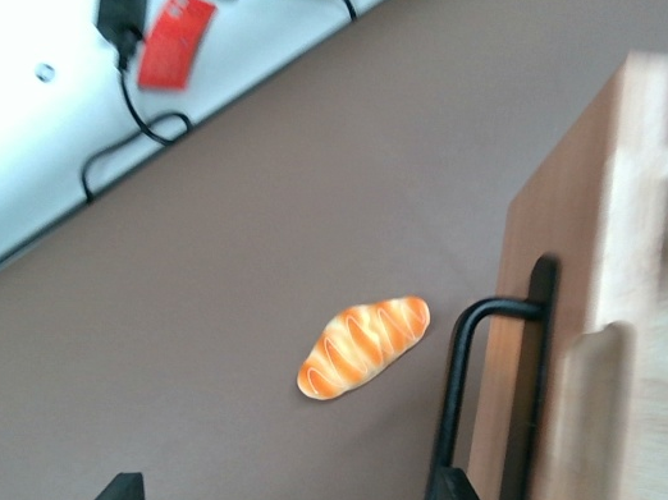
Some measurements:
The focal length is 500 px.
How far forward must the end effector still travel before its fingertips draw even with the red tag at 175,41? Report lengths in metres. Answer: 0.352
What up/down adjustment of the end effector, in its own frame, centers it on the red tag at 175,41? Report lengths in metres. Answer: 0.241 up
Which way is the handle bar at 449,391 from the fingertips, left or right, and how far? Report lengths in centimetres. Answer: 6.1 to the right
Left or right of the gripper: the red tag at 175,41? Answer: left
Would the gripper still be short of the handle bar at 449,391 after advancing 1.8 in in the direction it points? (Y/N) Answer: N
